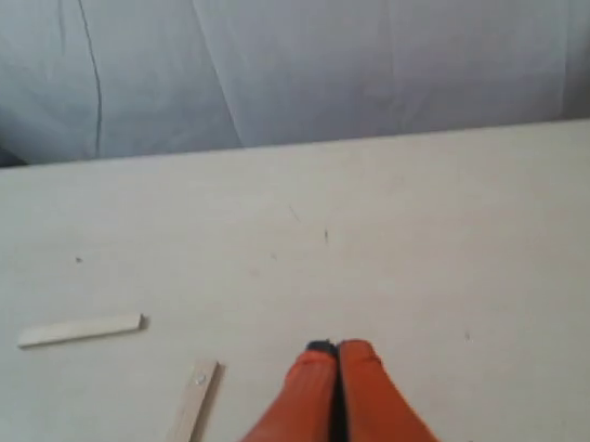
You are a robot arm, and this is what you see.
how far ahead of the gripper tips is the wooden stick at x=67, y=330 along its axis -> 12.9 inches.
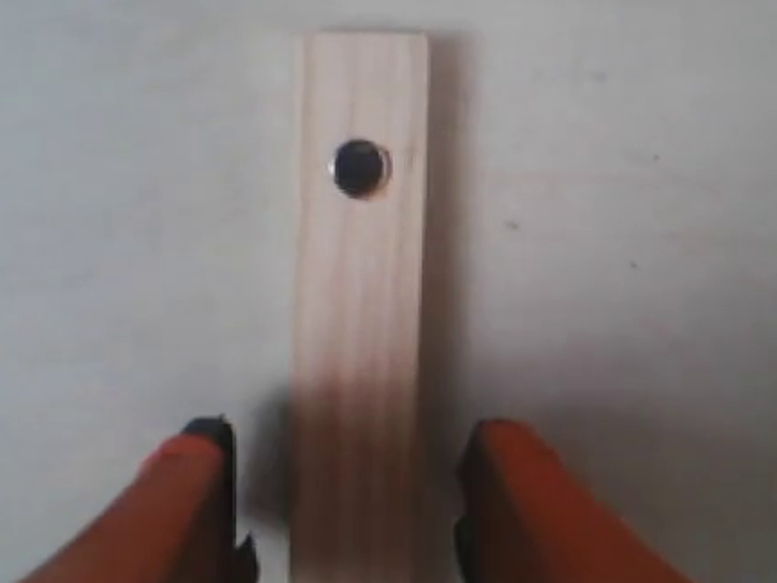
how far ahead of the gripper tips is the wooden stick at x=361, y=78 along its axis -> 0.6 inches.
